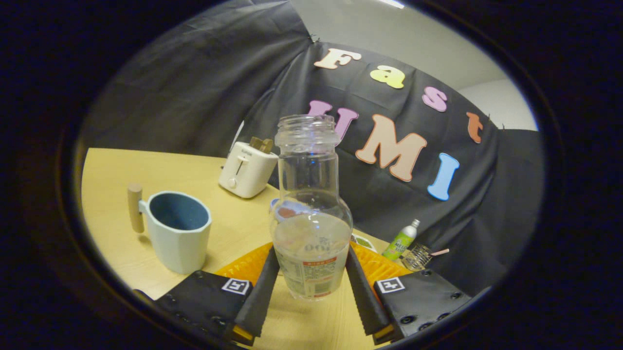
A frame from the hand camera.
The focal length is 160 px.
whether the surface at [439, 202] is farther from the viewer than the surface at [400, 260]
yes
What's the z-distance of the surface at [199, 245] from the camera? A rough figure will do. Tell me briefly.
The z-distance from the camera to the surface at [199, 245] is 0.13 metres.
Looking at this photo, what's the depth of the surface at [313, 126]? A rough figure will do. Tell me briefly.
The camera is separated from the surface at [313, 126] by 0.09 metres.
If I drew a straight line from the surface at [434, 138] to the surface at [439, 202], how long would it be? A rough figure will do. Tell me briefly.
Going straight from the surface at [434, 138] to the surface at [439, 202] covers 0.43 metres.
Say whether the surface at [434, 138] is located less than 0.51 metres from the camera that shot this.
no
